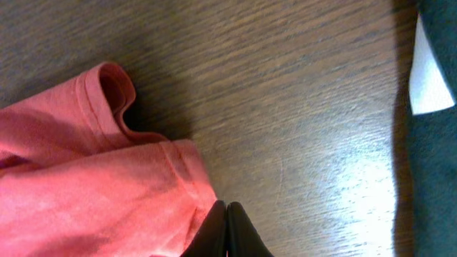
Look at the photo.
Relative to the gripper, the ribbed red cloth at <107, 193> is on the left.
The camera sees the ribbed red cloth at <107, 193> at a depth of 4in.
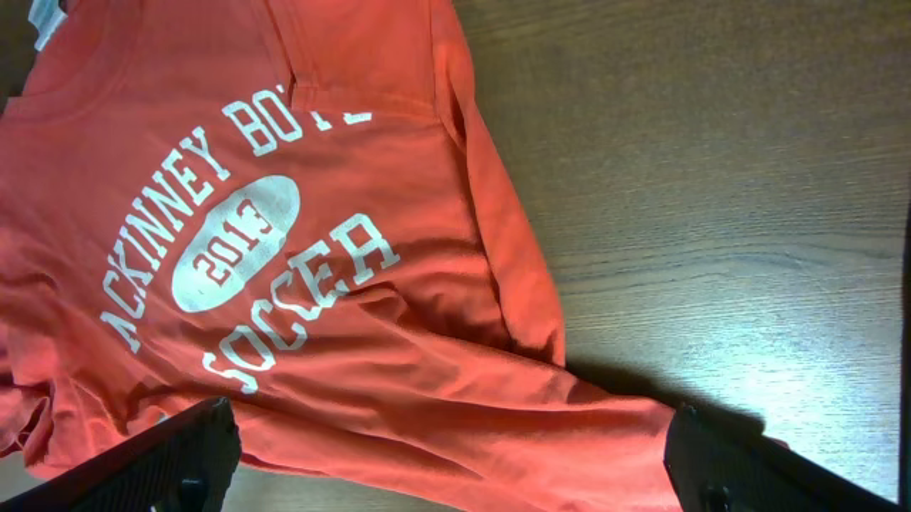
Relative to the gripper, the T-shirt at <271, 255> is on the left.
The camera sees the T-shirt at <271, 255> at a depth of 14in.
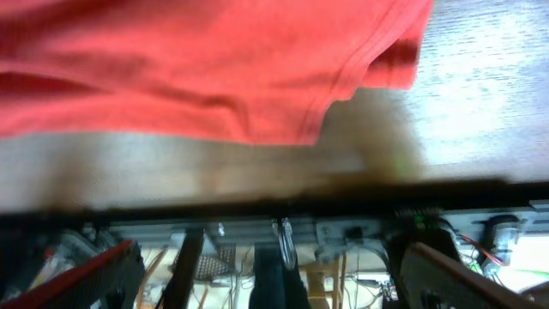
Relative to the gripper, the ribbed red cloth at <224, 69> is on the left.
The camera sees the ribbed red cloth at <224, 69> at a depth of 8in.
